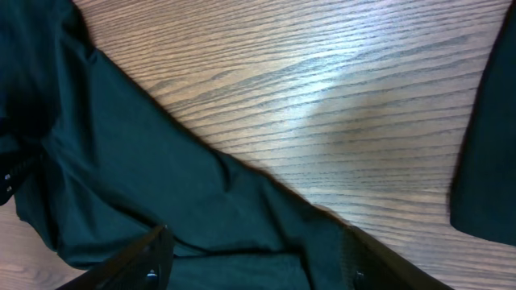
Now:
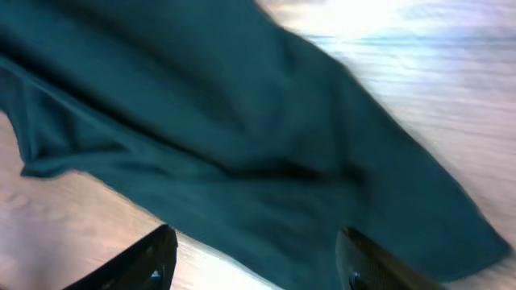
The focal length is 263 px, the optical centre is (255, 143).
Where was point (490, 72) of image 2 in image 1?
[269, 96]
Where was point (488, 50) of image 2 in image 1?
[263, 85]
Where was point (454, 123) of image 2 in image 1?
[267, 133]
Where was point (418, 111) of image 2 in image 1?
[246, 132]
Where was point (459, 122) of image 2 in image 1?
[269, 131]
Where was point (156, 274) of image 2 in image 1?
on the gripper
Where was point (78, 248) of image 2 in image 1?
out of view
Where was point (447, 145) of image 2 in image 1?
[270, 147]
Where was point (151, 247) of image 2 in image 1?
on the gripper
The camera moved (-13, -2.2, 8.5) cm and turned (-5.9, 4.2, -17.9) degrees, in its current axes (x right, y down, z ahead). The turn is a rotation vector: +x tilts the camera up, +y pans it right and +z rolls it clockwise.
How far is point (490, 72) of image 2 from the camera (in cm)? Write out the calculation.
Same point in image 1: (269, 96)
Lens distortion: small
With the camera's turn undone = (269, 96) rotated by (5.9, -4.2, 17.9) degrees = (268, 72)
Disparity in x = 268 - 490 = -222 px
Pixels from centre = 268 - 255 = 13 px
Depth = (focal length * move right - pixels from centre * move ahead) / disparity = (263 * (-13) - 13 * 8.5) / (-222) = (-3419 - 110.5) / (-222) = -3529.5 / (-222) = 15.9 cm
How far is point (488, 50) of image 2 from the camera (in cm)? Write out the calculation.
Same point in image 1: (263, 85)
Lens distortion: small
With the camera's turn undone = (263, 85) rotated by (5.9, -4.2, 17.9) degrees = (266, 59)
Disparity in x = 266 - 488 = -222 px
Pixels from centre = 266 - 255 = 11 px
Depth = (focal length * move right - pixels from centre * move ahead) / disparity = (263 * (-13) - 11 * 8.5) / (-222) = (-3419 - 93.5) / (-222) = -3512.5 / (-222) = 15.8 cm
